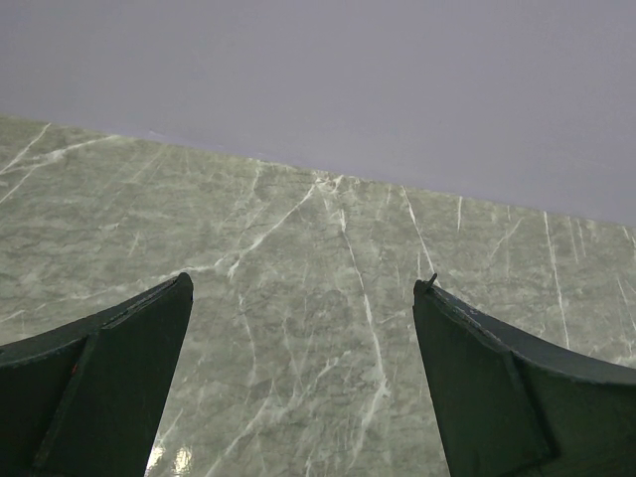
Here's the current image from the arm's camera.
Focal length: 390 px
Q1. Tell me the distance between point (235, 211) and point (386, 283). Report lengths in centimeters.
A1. 18.3 cm.

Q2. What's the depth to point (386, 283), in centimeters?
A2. 42.9 cm.

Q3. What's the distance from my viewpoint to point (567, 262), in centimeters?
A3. 53.7 cm.

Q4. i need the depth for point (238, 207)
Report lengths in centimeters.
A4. 42.5 cm.

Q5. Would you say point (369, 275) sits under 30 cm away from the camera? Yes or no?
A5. No.

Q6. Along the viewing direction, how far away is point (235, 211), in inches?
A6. 16.6 in.

